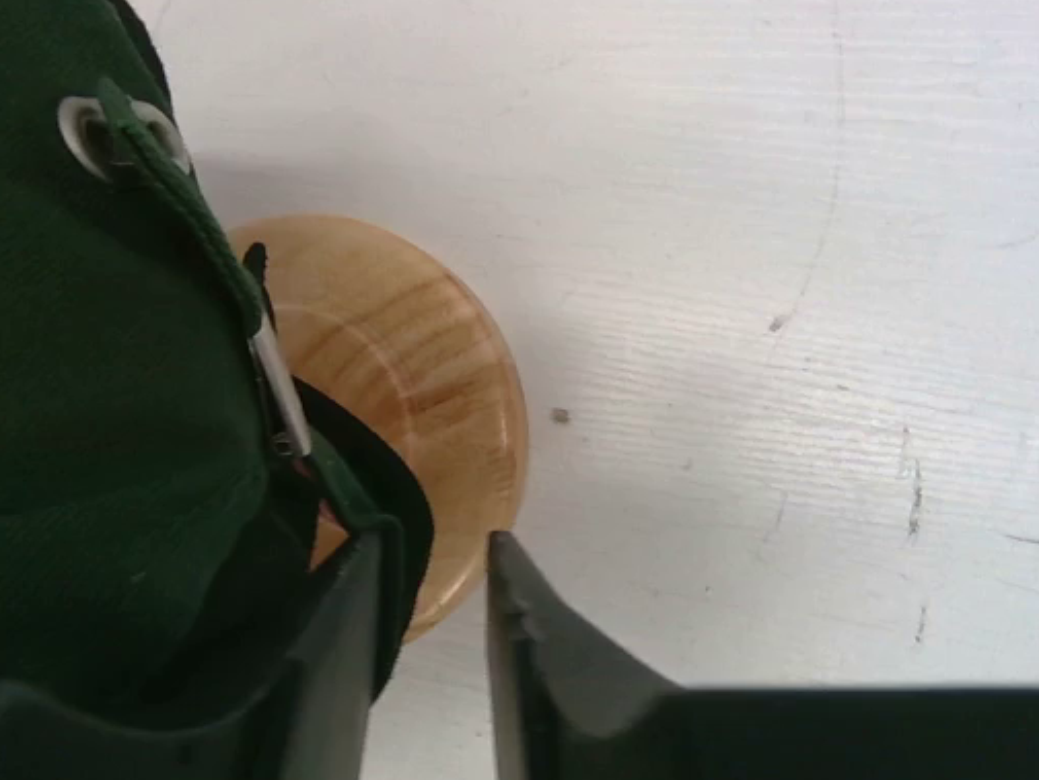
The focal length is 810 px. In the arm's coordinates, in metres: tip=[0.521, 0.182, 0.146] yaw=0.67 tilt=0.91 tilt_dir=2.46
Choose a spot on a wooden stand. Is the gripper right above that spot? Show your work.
Wooden stand: at (414, 379)
Where the gripper would land: (549, 510)
Error right in the image ≈ -0.040 m
Error up in the image ≈ 0.042 m
Image right, in the arm's axes = (cos(yaw), sin(yaw)) = (cos(0.67), sin(0.67)) = (0.784, 0.621)
Image up, in the arm's axes = (-sin(yaw), cos(yaw)) = (-0.621, 0.784)
Move = error right × image right + error up × image up = -0.040 × (0.784, 0.621) + 0.042 × (-0.621, 0.784) = (-0.057, 0.008) m
Target = tip + move = (0.521, 0.182) + (-0.057, 0.008) = (0.464, 0.190) m
Length of the move = √((-0.057)² + 0.008²) = 0.058 m
Lined up (within 0.02 m)? 0.058 ≥ 0.02, so no
